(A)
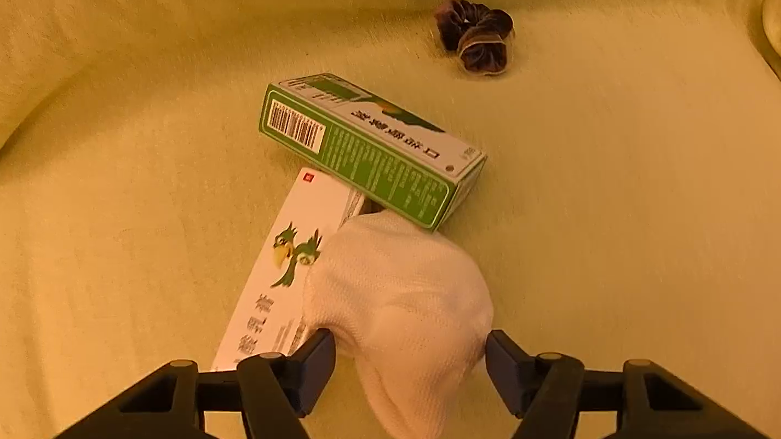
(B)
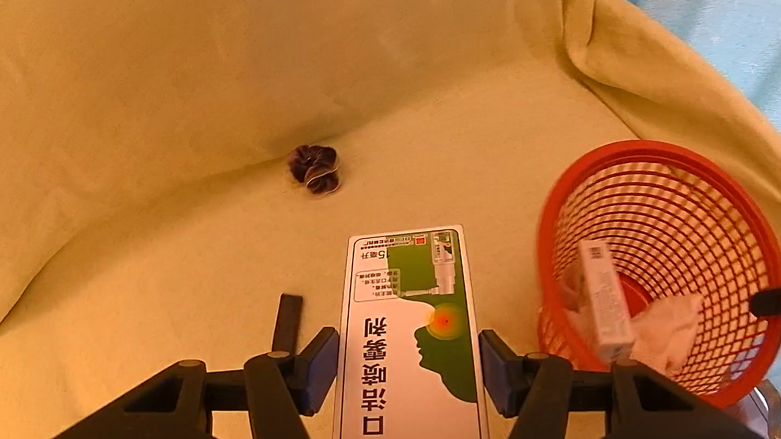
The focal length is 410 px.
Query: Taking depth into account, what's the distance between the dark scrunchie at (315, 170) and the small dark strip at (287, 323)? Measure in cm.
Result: 16.2
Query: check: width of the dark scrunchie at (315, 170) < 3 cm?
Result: No
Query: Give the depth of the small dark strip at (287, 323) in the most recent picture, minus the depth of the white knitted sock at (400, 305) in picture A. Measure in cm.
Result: 21.4
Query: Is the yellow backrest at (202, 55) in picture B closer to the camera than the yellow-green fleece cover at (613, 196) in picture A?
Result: No
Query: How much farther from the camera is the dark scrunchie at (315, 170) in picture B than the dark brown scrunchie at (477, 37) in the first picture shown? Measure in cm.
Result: 17.7
